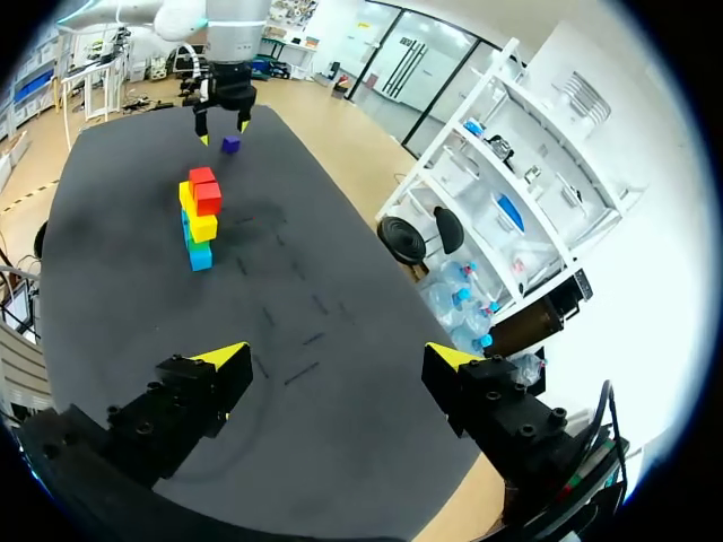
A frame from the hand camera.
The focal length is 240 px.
| the purple cube at <231, 145> vs the spot at <529, 163> nearer | the purple cube at <231, 145> |
| depth of the spot at <210, 148> | 18in |
| the purple cube at <231, 145> ↔ the spot at <286, 197> distance | 8in |
